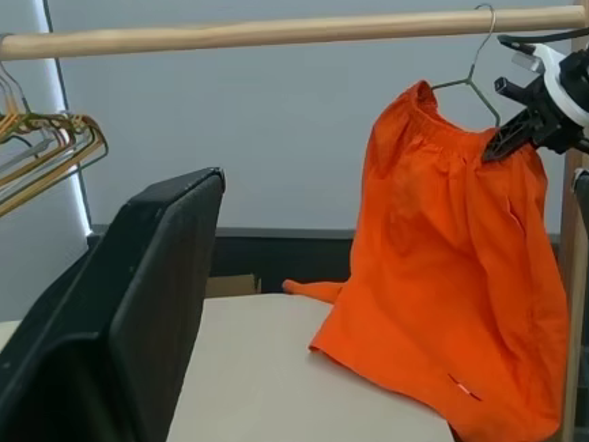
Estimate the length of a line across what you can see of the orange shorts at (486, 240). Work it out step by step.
True span ≈ 26.1 cm
Edges: (393, 392), (539, 156)
Span in pixels = √((539 - 393)² + (392 - 156)²) = 278 px
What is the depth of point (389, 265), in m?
0.621
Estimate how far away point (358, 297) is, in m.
0.581
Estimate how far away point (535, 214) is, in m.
0.512
